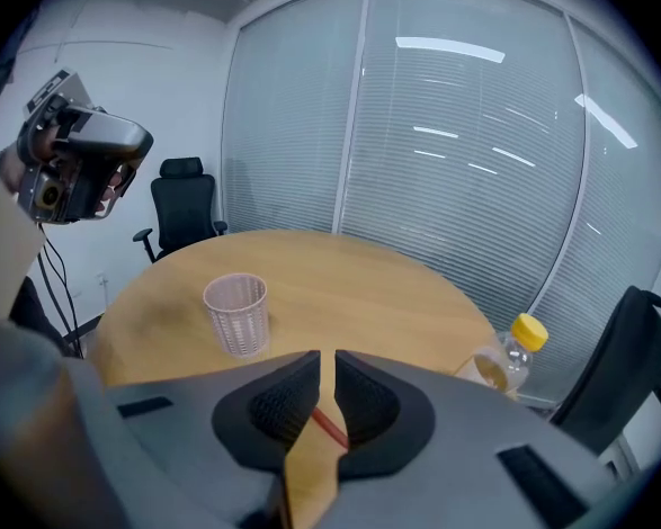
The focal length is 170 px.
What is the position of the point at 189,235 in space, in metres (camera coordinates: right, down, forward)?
(-1.135, -0.238, 1.121)

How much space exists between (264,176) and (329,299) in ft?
3.22

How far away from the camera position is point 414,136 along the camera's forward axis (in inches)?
22.52

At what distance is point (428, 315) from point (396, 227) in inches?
19.34

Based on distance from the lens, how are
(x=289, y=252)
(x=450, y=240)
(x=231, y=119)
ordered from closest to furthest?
1. (x=289, y=252)
2. (x=450, y=240)
3. (x=231, y=119)

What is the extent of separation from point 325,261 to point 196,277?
375mm

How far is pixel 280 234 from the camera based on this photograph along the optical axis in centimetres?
72.6

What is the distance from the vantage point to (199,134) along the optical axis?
3.277ft

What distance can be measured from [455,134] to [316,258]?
738mm

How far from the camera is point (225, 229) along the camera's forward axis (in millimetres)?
1035

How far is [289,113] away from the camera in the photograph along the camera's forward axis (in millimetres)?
746

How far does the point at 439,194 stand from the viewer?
0.61 m

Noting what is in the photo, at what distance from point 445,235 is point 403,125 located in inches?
19.84

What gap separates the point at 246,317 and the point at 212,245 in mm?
496

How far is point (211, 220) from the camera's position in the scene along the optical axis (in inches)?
47.60

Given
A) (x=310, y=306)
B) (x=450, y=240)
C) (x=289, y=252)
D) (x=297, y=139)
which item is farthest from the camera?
(x=297, y=139)

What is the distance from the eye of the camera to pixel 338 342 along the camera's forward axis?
0.27m

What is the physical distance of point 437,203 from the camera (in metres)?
0.63

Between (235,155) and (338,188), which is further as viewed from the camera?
(235,155)

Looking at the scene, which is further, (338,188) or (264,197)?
(264,197)

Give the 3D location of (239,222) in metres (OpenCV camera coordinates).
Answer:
(-0.727, -0.341, 1.235)

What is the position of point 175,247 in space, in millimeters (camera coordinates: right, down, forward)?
(-1240, -145, 1061)

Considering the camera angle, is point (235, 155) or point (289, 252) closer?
point (289, 252)
